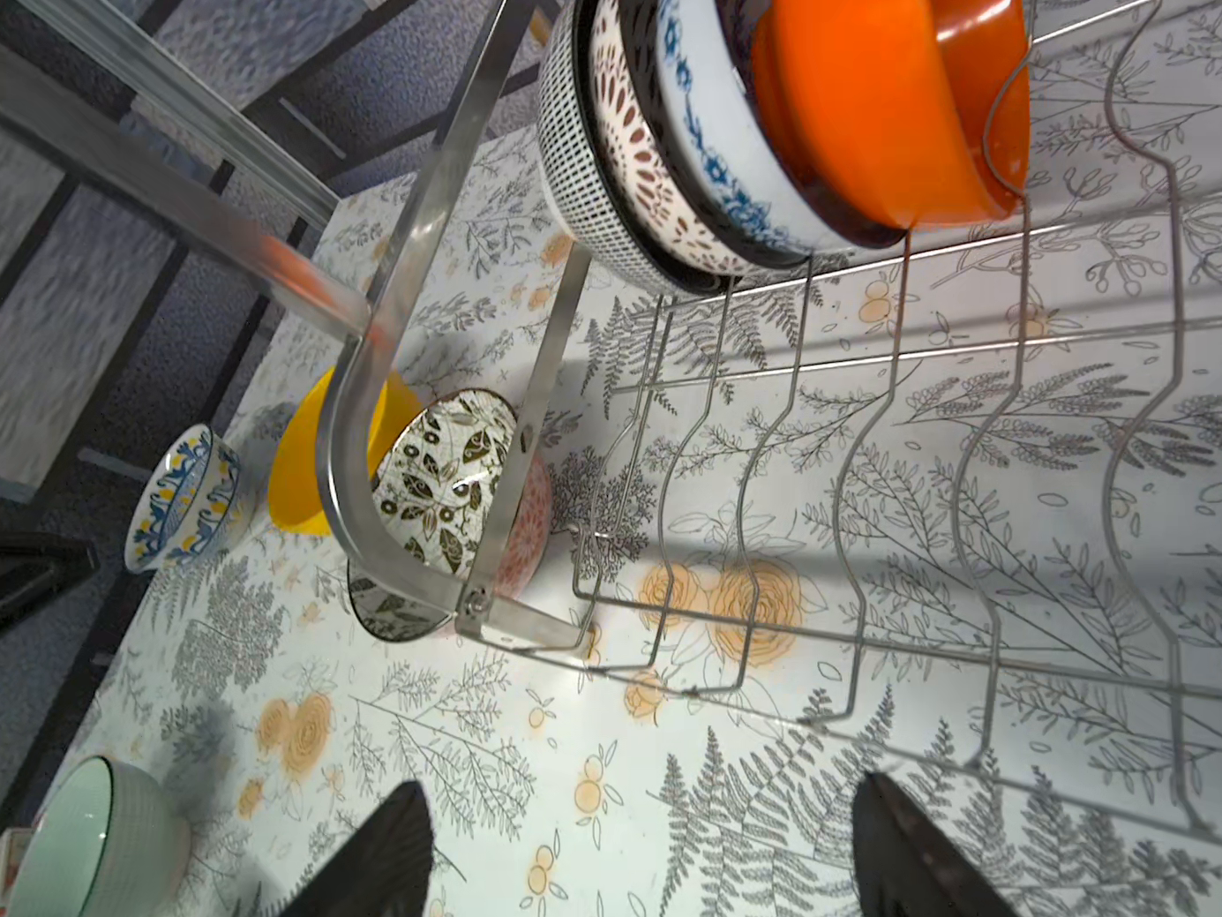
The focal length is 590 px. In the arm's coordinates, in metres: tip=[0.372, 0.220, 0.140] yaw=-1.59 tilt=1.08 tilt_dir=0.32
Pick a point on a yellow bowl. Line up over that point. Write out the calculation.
Yellow bowl: pixel (295, 495)
Going straight down, the gripper lands at: (849, 824)
Offset right in the picture ≈ -0.297 m
Offset up in the picture ≈ 0.166 m
Picture right, in the arm's axes = (cos(yaw), sin(yaw)) = (cos(-1.59), sin(-1.59)) = (-0.019, -1.000)
Picture up, in the arm's axes = (-sin(yaw), cos(yaw)) = (1.000, -0.019)
Move = offset right × picture right + offset up × picture up = -0.297 × (-0.019, -1.000) + 0.166 × (1.000, -0.019) = (0.172, 0.294) m
New position = tip + move = (0.372, 0.220) + (0.172, 0.294) = (0.544, 0.514) m
Length of the move = √(0.172² + 0.294²) = 0.341 m
Lined up before the move (within 0.02 m)? 0.341 ≥ 0.02, so no
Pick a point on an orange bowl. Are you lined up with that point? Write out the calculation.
Orange bowl: pixel (883, 64)
Going straight down, the gripper lands at: (849, 824)
Offset right in the picture ≈ 0.064 m
Offset up in the picture ≈ 0.146 m
Picture right, in the arm's axes = (cos(yaw), sin(yaw)) = (cos(-1.59), sin(-1.59)) = (-0.019, -1.000)
Picture up, in the arm's axes = (-sin(yaw), cos(yaw)) = (1.000, -0.019)
Move = offset right × picture right + offset up × picture up = 0.064 × (-0.019, -1.000) + 0.146 × (1.000, -0.019) = (0.145, -0.067) m
New position = tip + move = (0.372, 0.220) + (0.145, -0.067) = (0.517, 0.153) m
Length of the move = √(0.145² + (-0.067)²) = 0.160 m
Lined up (within 0.02 m)? 0.160 ≥ 0.02, so no
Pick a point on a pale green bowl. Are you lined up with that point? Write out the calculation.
Pale green bowl: pixel (112, 840)
Going straight down, the gripper lands at: (849, 824)
Offset right in the picture ≈ -0.384 m
Offset up in the picture ≈ -0.008 m
Picture right, in the arm's axes = (cos(yaw), sin(yaw)) = (cos(-1.59), sin(-1.59)) = (-0.019, -1.000)
Picture up, in the arm's axes = (-sin(yaw), cos(yaw)) = (1.000, -0.019)
Move = offset right × picture right + offset up × picture up = -0.384 × (-0.019, -1.000) + (-0.008) × (1.000, -0.019) = (-0.001, 0.384) m
New position = tip + move = (0.372, 0.220) + (-0.001, 0.384) = (0.371, 0.604) m
Length of the move = √((-0.001)² + 0.384²) = 0.384 m
Lined up (within 0.02 m)? 0.384 ≥ 0.02, so no
